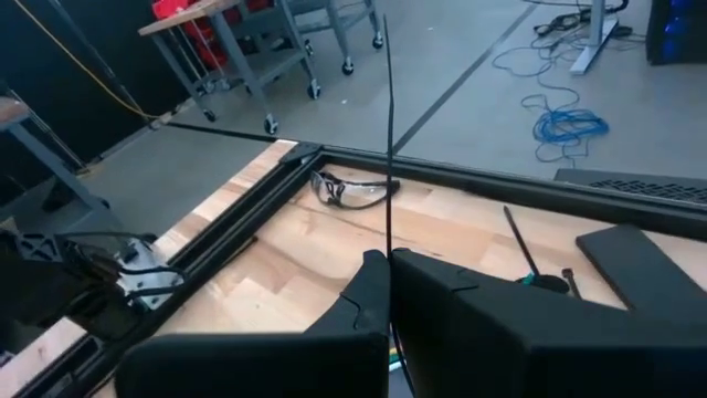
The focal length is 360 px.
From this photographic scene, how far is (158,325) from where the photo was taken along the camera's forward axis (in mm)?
442

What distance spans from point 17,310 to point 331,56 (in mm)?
3798

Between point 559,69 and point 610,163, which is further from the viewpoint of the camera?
point 559,69

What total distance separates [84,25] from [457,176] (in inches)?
173.33

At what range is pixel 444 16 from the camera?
3642 mm

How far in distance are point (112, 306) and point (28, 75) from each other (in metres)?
4.18

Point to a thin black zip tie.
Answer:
[390,132]

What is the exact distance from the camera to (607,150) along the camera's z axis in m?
1.59

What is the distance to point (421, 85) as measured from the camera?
2682 millimetres

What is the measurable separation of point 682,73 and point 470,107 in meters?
1.05

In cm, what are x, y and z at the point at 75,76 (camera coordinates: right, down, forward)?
(-277.0, -123.6, 350.8)

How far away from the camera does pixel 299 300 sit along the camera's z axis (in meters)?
0.40

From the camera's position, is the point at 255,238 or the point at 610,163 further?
the point at 610,163

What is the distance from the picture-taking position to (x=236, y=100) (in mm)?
3814

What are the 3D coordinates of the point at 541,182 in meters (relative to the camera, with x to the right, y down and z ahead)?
(0.207, -0.020, 0.394)

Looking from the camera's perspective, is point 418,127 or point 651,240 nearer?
point 651,240

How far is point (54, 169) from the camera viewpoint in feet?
5.96

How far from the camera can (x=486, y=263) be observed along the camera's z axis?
0.36m
